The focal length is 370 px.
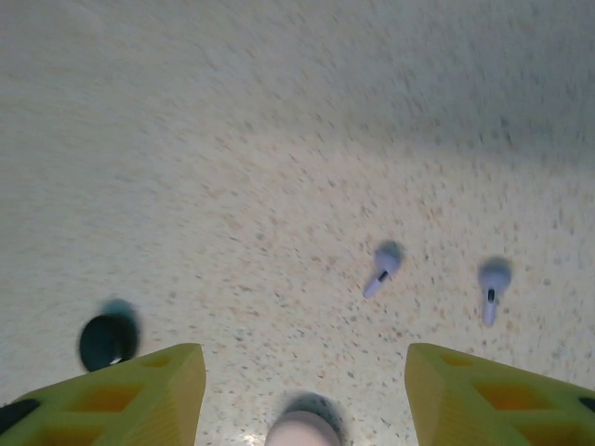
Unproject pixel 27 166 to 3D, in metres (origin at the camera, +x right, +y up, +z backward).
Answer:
(-0.263, 0.058, -0.349)

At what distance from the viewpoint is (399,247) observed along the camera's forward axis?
22.9 centimetres

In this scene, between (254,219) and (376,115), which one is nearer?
(376,115)

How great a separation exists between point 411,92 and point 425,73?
0.014 m

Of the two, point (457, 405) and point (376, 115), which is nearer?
point (457, 405)

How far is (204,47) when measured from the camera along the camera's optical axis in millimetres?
293

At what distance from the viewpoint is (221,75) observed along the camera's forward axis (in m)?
0.285

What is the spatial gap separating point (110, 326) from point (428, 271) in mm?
235

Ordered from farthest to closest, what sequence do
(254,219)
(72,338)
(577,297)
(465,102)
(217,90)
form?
1. (72,338)
2. (217,90)
3. (254,219)
4. (465,102)
5. (577,297)

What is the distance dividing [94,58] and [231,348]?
29.1 centimetres

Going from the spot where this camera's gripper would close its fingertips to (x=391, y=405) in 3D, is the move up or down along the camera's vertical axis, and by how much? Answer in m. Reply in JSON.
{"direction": "down", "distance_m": 0.075}

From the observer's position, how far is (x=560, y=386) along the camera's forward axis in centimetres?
6.7

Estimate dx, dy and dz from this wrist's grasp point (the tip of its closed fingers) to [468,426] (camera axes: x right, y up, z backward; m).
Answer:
(0.027, 0.001, 0.032)

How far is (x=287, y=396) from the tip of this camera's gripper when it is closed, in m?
0.170

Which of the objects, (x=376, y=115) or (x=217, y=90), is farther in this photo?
(x=217, y=90)

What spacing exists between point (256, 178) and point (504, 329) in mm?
186

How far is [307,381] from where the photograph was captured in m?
0.240

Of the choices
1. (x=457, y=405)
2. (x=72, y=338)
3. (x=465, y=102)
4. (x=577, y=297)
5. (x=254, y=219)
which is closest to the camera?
(x=457, y=405)

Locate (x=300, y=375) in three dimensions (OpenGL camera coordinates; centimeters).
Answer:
(0.1, -10.0, -24.2)

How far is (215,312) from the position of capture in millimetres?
267

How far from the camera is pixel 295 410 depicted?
241 millimetres

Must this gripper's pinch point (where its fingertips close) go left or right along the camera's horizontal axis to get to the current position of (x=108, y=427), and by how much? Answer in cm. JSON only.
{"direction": "left", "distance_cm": 3.1}

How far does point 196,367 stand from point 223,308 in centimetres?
18.2

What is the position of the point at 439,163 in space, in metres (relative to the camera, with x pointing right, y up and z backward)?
(0.088, 0.039, -0.226)

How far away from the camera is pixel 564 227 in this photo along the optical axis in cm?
20.1

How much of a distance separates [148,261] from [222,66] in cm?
16.6

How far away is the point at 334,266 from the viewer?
242 mm
